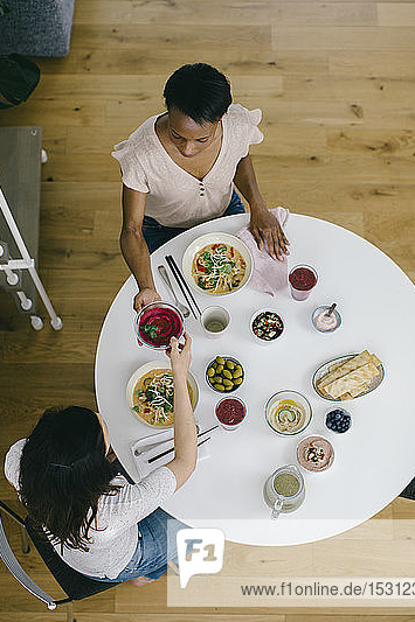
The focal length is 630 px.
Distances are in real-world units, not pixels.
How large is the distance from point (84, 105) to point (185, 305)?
163cm

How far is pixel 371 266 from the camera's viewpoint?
1.94 meters

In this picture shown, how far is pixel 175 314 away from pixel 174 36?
6.55 ft

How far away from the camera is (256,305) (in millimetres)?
1921

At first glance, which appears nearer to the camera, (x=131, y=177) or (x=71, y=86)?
(x=131, y=177)

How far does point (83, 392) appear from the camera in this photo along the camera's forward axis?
2.60 m

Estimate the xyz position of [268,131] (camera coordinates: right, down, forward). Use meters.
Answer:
(0.29, -0.87, 3.03)

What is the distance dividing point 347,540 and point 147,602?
0.79 m

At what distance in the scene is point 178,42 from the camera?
318 centimetres

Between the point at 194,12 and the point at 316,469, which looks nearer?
the point at 316,469

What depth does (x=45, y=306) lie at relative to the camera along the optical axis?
2711 millimetres

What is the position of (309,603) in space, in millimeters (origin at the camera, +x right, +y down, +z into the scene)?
(377, 1088, 2312)

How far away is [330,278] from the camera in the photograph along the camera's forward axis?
6.36ft

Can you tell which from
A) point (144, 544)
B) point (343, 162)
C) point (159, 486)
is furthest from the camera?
point (343, 162)

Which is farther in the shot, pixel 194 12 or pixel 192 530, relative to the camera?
pixel 194 12

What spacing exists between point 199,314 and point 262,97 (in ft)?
5.29

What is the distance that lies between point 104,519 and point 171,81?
1.16 metres

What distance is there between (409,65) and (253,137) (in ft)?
5.05

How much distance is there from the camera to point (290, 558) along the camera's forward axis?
93.2 inches

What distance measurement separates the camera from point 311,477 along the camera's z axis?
1.72 metres

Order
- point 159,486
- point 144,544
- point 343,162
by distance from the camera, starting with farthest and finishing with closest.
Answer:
1. point 343,162
2. point 144,544
3. point 159,486

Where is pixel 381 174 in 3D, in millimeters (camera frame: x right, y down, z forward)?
(817, -641, 2947)

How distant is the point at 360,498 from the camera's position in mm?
1697
